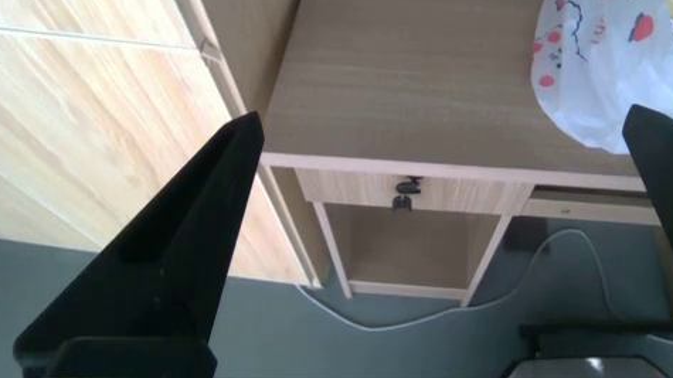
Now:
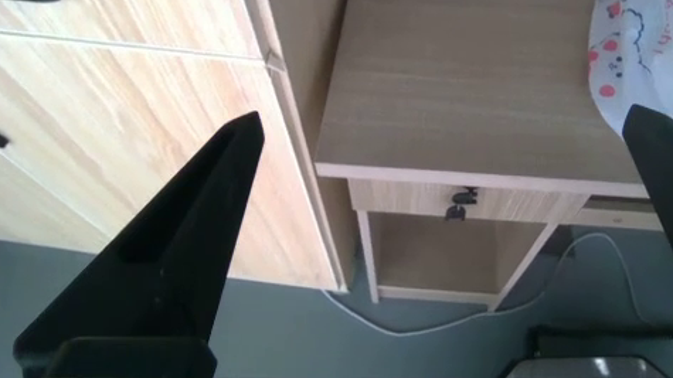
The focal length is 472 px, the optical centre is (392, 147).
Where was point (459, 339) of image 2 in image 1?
[431, 333]
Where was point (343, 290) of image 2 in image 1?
[316, 286]
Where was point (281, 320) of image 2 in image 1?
[254, 315]
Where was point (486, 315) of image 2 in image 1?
[459, 310]
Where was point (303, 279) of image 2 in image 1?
[274, 274]
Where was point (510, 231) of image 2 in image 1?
[476, 225]
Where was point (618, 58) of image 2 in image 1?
[559, 49]
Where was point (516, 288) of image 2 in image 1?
[489, 283]
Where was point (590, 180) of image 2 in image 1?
[534, 170]
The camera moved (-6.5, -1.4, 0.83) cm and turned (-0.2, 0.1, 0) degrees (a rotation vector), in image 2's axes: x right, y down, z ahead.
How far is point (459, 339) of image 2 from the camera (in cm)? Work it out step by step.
Same point in image 1: (431, 333)
Lens distortion: small
Without the rotation = (431, 333) rotated by (0.2, -0.1, 0) degrees = (430, 331)
Disparity in x = 430 - 459 = -29 px
Pixels from centre = 430 - 392 = 38 px
Depth = (focal length × move right - pixels from centre × move ahead) / disparity = (472 × (-6.5) - 38 × 0.83) / (-29) = (-3068 - 31.54) / (-29) = -3099.54 / (-29) = 106.9 cm
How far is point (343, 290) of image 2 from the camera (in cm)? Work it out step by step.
Same point in image 1: (316, 286)
Lens distortion: small
Without the rotation = (316, 286) rotated by (0.2, -0.1, 0) degrees = (315, 284)
Disparity in x = 315 - 343 = -28 px
Pixels from centre = 315 - 392 = -77 px
Depth = (focal length × move right - pixels from centre × move ahead) / disparity = (472 × (-6.5) - (-77) × 0.83) / (-28) = (-3068 - (-63.91)) / (-28) = -3004.09 / (-28) = 107.3 cm
